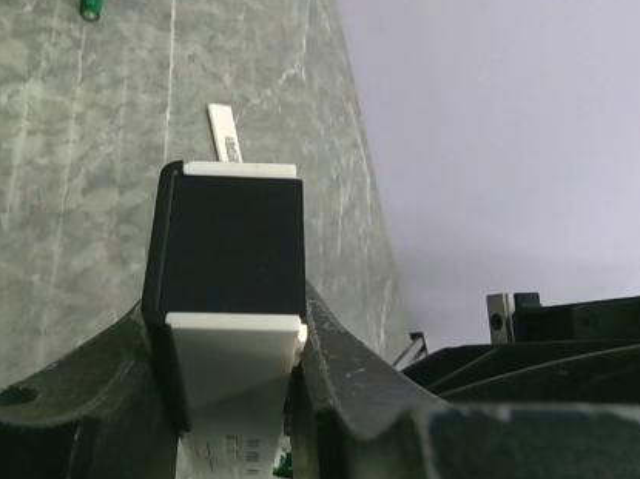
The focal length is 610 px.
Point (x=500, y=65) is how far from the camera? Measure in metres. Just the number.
0.745
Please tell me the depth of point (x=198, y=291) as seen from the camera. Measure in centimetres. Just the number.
8.4
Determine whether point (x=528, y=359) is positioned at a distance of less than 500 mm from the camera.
Yes.
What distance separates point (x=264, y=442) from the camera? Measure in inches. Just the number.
5.0
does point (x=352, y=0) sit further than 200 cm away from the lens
No.
